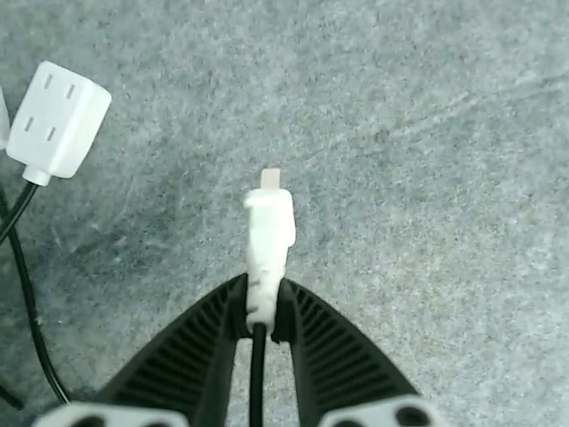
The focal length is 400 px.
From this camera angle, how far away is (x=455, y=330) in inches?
8.06

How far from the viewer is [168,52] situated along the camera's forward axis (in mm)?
207

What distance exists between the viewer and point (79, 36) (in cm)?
20.7

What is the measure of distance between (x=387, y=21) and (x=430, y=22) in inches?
0.88

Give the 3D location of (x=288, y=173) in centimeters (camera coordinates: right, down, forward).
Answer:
(-0.4, -2.1, 20.5)

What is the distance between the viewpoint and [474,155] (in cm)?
20.6

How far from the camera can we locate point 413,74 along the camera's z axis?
0.675 ft

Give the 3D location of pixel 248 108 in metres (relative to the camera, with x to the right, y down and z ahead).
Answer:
(-0.024, -0.054, 0.206)

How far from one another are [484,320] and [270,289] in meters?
0.136

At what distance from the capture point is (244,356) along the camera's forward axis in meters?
0.205

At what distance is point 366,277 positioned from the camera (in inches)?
8.06

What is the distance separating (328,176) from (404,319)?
0.083 metres

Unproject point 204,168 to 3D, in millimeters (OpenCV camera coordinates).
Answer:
(-47, -23, 206)

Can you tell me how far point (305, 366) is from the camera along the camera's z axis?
0.092 meters

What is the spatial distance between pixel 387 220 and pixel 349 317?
0.053 m

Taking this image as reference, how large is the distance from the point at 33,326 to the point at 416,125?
8.70 inches

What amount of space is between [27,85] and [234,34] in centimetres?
11.0

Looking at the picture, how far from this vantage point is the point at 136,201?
205 millimetres
